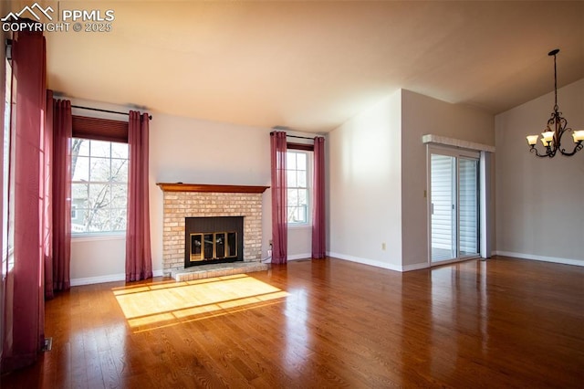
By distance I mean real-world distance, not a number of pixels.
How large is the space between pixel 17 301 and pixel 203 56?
2.96 metres

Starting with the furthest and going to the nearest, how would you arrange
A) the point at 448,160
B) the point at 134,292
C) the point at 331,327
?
1. the point at 448,160
2. the point at 134,292
3. the point at 331,327

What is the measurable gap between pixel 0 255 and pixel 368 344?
261cm

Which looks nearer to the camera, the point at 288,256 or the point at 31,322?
the point at 31,322

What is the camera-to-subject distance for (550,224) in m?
6.15

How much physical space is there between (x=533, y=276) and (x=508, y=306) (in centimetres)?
198

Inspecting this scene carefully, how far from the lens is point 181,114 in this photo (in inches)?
206

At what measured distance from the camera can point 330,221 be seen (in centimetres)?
680

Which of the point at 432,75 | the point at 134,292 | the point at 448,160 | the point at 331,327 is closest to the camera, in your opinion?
the point at 331,327

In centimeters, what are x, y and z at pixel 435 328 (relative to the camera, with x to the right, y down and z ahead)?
(130, 121, 291)

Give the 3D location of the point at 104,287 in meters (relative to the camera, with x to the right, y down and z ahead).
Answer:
(-2.54, 1.25, 4.36)

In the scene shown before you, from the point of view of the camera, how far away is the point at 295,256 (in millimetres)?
6465

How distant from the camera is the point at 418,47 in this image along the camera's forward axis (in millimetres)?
4133

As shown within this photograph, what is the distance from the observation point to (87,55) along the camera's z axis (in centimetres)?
356

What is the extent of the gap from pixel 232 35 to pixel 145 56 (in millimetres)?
1060

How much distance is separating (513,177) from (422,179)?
104 inches

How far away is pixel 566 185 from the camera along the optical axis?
5.98 m

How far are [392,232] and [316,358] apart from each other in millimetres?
3440

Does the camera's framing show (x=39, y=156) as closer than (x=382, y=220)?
Yes

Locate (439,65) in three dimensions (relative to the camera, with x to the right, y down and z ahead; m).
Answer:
(2.13, -1.87, 4.66)

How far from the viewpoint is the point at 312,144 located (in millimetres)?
6746

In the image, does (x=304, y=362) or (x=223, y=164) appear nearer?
(x=304, y=362)

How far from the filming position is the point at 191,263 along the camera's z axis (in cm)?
532
